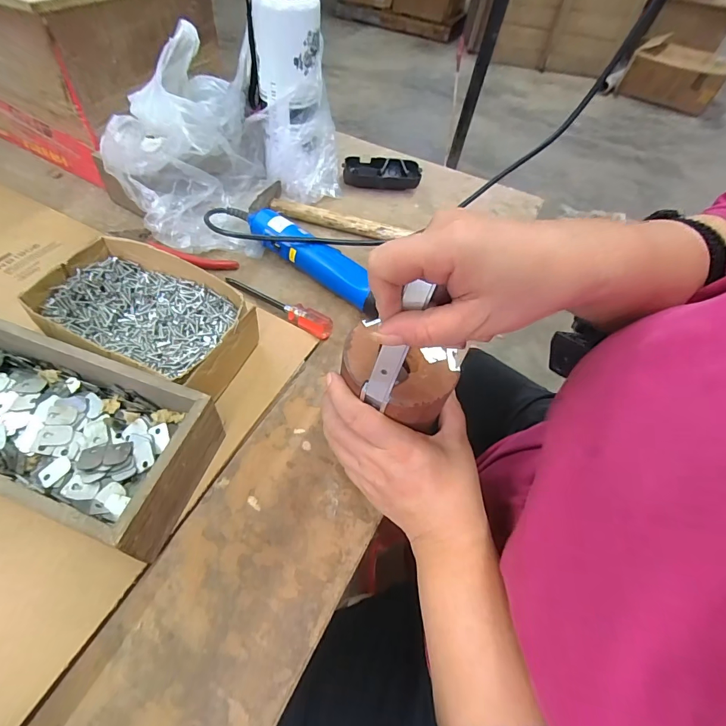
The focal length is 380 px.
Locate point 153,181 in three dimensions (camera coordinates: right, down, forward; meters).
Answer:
(-0.239, -0.206, 0.414)

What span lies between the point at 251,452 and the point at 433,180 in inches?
19.16

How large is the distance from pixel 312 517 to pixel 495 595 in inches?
5.18

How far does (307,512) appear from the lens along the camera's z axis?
291 mm

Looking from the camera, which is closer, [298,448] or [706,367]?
[706,367]

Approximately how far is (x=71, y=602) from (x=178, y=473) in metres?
0.10

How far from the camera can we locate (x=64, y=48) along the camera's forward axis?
0.36m

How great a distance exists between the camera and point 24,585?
0.741 ft

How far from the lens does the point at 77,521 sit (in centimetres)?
19.9

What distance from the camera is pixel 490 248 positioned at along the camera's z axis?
175 mm

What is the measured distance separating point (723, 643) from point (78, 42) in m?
0.62

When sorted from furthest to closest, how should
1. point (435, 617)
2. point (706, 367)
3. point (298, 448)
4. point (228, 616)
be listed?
point (298, 448) → point (228, 616) → point (435, 617) → point (706, 367)

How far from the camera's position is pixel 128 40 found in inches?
15.97

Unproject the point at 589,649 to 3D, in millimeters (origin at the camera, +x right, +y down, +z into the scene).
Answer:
(83, 106, 151)

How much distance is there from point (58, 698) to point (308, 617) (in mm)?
149

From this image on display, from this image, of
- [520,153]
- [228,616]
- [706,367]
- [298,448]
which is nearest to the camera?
[706,367]

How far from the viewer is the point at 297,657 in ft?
0.78

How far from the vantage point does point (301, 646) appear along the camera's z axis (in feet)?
0.79

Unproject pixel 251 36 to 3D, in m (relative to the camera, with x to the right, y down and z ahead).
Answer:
(-0.130, -0.371, 0.423)

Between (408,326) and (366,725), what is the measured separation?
315 millimetres

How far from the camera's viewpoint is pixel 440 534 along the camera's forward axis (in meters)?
0.24

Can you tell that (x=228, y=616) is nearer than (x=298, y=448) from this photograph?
Yes

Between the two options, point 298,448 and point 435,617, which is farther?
point 298,448
